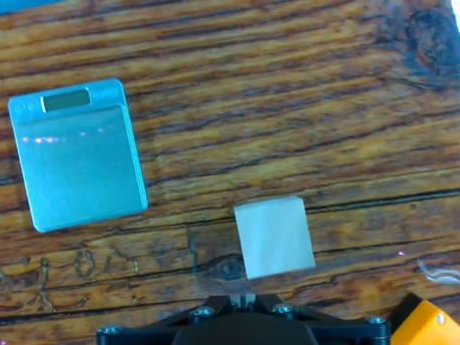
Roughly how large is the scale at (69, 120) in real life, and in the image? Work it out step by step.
Physical size ≈ 12.5 cm
Edges: (64, 88), (92, 221)
Size in pixels = √((92 − 64)² + (221 − 88)²) = 136 px
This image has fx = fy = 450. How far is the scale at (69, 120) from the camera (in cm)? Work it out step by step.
Distance = focal length × physical size / size in pixels = 450 × 12.5 / 136 = 41.4 cm
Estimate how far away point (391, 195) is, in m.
0.444
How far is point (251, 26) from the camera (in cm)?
43.6
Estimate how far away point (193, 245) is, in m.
0.437
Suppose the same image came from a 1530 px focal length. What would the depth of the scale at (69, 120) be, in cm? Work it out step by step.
Distance = focal length × physical size / size in pixels = 1530 × 12.5 / 136 = 140.6 cm
